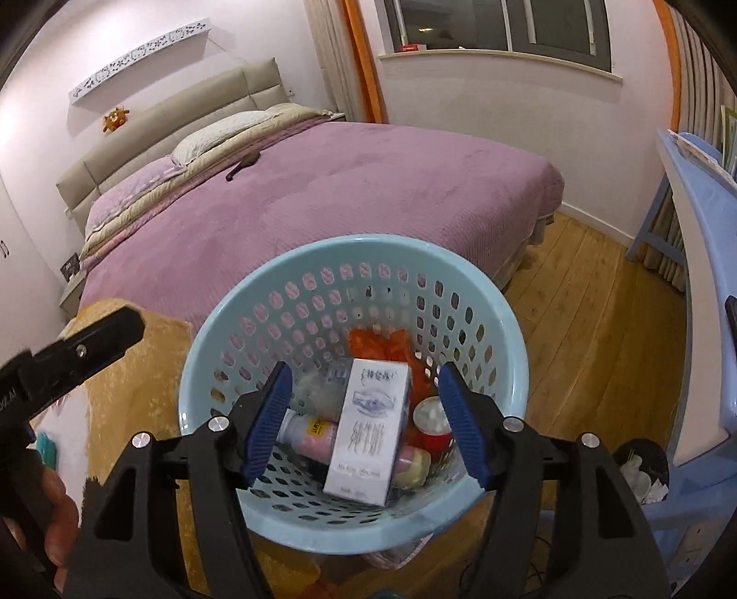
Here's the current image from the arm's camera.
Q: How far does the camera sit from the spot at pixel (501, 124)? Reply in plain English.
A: The range from the camera to the spot at pixel (501, 124) is 1308 mm.
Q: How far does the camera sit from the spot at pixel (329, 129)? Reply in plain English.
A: The range from the camera to the spot at pixel (329, 129) is 1349 mm.
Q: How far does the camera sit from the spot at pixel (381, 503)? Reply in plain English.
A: The range from the camera to the spot at pixel (381, 503) is 189 mm.
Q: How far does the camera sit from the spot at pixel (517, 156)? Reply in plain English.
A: The range from the camera to the spot at pixel (517, 156) is 767 mm.
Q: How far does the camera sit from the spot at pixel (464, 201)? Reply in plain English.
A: The range from the camera to the spot at pixel (464, 201) is 610 mm.
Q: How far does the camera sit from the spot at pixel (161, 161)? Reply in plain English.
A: The range from the camera to the spot at pixel (161, 161) is 1198 mm.
